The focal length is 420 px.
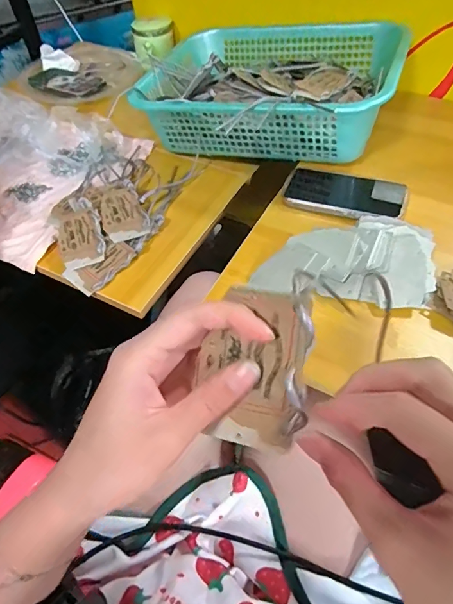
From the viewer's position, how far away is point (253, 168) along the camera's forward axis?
0.701 m

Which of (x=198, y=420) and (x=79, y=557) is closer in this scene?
(x=198, y=420)

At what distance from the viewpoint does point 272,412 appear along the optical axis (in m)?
0.218

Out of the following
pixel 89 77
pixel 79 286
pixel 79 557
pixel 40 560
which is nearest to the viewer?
pixel 40 560

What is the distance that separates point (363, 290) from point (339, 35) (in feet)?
1.702

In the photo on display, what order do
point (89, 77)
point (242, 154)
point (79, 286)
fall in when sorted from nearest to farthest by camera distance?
point (79, 286) < point (242, 154) < point (89, 77)

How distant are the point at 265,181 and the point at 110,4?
1.496m

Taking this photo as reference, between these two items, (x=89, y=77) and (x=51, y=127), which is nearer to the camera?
(x=51, y=127)

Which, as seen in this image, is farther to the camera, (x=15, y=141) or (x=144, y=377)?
(x=15, y=141)

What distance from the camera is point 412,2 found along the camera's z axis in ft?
2.381

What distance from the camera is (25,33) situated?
3.409ft

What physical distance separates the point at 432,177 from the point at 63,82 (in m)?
0.710

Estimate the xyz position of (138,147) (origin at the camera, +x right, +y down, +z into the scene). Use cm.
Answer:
(-14.9, -26.4, 72.3)

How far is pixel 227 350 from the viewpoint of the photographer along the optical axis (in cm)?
22.0

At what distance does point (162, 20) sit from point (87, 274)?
2.006ft

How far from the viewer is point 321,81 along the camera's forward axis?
0.613 metres

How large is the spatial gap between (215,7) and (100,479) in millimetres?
911

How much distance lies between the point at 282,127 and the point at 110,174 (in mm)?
279

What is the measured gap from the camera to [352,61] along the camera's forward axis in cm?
74.2

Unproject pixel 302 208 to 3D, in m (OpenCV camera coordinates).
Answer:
(0.103, -0.126, 0.573)

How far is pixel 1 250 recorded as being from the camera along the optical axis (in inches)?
23.39

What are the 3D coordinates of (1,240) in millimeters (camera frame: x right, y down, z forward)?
(-319, -88, 603)

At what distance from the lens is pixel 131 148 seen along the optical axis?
2.390ft
